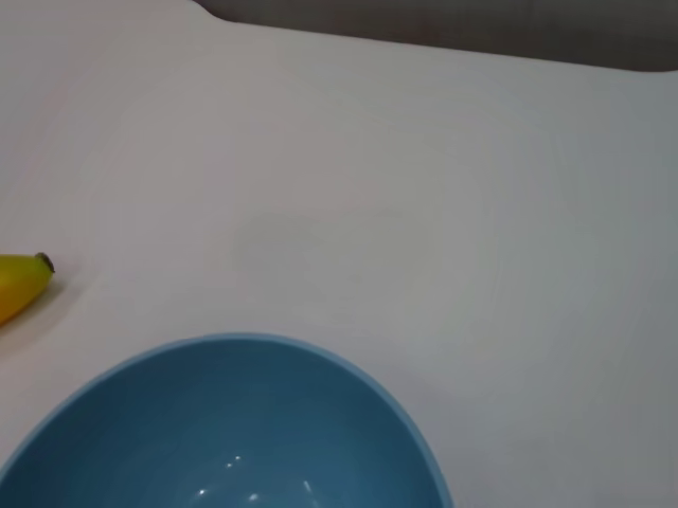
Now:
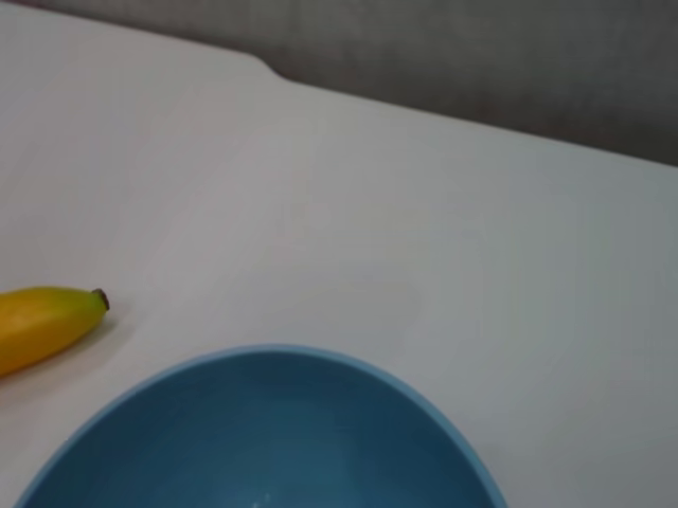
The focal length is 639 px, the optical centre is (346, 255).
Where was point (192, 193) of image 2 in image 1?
[133, 148]
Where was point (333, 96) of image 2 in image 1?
[272, 34]
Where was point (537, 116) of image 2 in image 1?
[480, 36]
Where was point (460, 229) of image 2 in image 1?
[404, 159]
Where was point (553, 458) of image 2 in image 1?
[496, 374]
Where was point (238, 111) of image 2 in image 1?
[176, 58]
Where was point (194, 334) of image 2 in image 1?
[143, 290]
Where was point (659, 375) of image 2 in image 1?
[599, 284]
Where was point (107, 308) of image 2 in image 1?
[52, 271]
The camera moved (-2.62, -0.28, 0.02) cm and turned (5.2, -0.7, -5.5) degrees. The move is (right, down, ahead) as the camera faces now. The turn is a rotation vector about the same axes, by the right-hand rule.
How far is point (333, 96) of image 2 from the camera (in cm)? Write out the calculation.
In image 1: (272, 34)
Lens distortion: small
Corrected for the turn = (272, 34) rotated by (-5.2, 0.7, 5.5) degrees = (300, 92)
Parallax in x = 300 − 333 = -33 px
Pixels from centre = 300 − 346 = -46 px
Depth = (focal length × move right − pixels from centre × move ahead) ÷ parallax = (639 × (-2.62) − (-46) × 0.02) ÷ (-33) = (-1674.18 − (-0.92)) ÷ (-33) = -1673.26 ÷ (-33) = 50.7 cm
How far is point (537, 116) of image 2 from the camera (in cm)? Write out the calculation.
In image 1: (480, 36)
Lens distortion: small
Corrected for the turn = (480, 36) rotated by (-5.2, 0.7, 5.5) degrees = (502, 112)
Parallax in x = 502 − 537 = -35 px
Pixels from centre = 502 − 346 = 156 px
Depth = (focal length × move right − pixels from centre × move ahead) ÷ parallax = (639 × (-2.62) − 156 × 0.02) ÷ (-35) = (-1674.18 − 3.12) ÷ (-35) = -1677.3 ÷ (-35) = 47.9 cm
